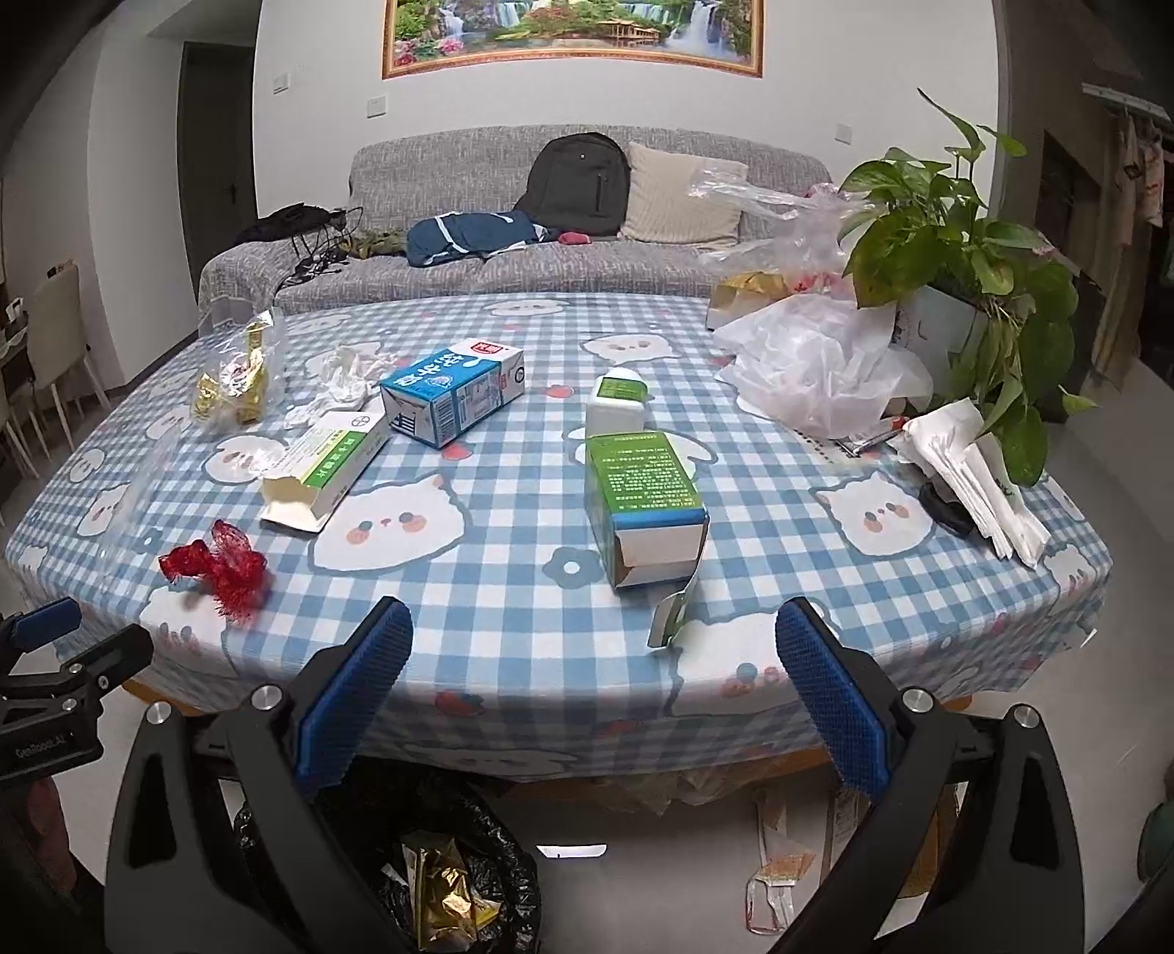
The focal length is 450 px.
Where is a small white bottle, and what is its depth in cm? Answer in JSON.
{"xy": [617, 402], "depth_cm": 30.1}
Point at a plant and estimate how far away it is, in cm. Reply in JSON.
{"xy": [927, 233], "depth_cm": 27.1}
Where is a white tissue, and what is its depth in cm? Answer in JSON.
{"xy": [943, 442], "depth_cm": 28.2}
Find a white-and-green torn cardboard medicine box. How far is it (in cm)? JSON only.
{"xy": [312, 478], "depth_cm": 25.4}
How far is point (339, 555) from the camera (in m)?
0.235
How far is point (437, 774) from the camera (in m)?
0.302
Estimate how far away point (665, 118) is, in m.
1.353
